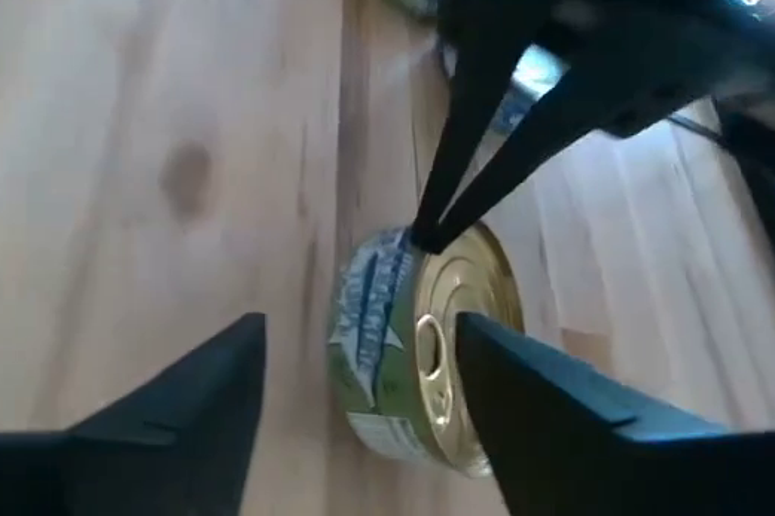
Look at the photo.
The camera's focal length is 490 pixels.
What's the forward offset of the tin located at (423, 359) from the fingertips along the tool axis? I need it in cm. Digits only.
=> 2
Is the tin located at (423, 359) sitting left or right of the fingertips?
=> right
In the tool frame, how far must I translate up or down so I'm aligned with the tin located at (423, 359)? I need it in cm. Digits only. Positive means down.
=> 2
